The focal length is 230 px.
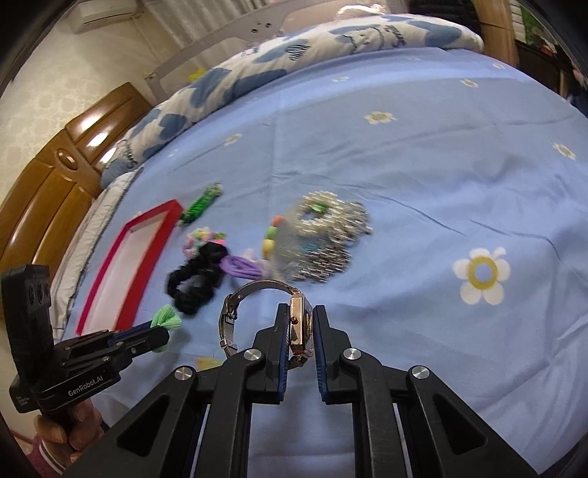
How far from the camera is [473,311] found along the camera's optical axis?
11.4cm

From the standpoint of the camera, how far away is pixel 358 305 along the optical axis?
0.157 m

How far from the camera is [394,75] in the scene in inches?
15.98

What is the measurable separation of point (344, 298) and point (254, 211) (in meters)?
0.165

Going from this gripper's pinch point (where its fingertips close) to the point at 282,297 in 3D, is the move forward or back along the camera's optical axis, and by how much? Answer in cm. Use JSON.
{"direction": "forward", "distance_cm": 5.7}

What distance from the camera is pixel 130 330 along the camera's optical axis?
0.161 meters

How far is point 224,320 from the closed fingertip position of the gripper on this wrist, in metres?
0.053

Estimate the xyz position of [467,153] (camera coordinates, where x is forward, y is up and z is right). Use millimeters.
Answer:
(197, 119, 202)

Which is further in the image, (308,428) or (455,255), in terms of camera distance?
(455,255)

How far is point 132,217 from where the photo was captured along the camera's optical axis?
48.2 centimetres

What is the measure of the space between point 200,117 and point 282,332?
38.75 inches

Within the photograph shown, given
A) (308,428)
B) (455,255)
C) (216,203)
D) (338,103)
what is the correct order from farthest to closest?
(338,103) > (216,203) > (455,255) > (308,428)

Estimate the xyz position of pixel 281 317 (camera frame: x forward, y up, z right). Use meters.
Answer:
(0.104, -0.031, -0.008)

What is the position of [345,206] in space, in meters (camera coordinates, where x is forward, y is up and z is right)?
(0.206, 0.044, 0.044)

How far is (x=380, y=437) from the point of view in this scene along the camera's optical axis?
3.9cm

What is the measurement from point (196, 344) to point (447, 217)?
0.845 ft

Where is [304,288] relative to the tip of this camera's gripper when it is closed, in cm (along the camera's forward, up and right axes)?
(5.5, 0.8, 0.4)

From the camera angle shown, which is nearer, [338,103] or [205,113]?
[338,103]

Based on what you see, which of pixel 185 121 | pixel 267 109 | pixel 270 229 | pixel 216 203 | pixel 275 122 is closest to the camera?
pixel 270 229

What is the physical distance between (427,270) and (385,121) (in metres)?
0.263

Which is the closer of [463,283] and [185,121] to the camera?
[463,283]

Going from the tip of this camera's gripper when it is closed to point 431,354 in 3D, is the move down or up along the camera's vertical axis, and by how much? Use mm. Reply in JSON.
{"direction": "down", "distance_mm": 27}

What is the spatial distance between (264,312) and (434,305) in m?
0.133

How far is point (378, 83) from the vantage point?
1.290 ft

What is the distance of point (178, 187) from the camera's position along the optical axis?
44.1cm

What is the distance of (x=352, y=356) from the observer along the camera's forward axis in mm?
72

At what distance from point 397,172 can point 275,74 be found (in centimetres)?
73.6
